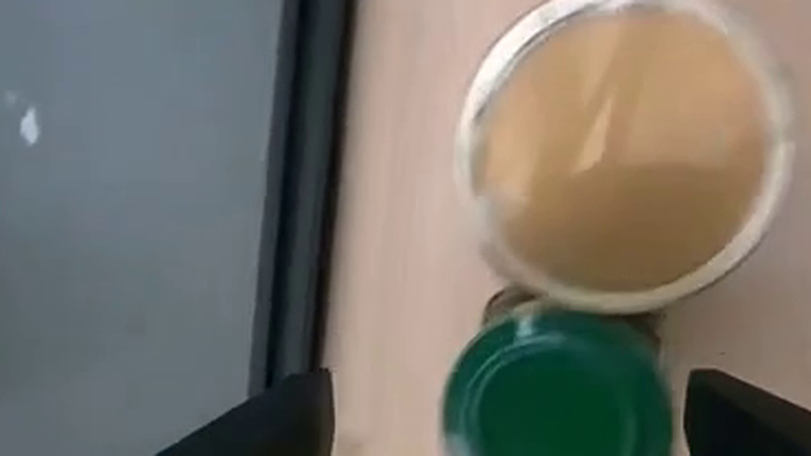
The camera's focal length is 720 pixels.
**How far forward until the jaws are level with the green lid in millimetres?**
Approx. 18 millimetres.

**In the image from the wrist camera, what shift lines the gripper up on the green lid in millimetres?**
10 millimetres right and 11 millimetres down.

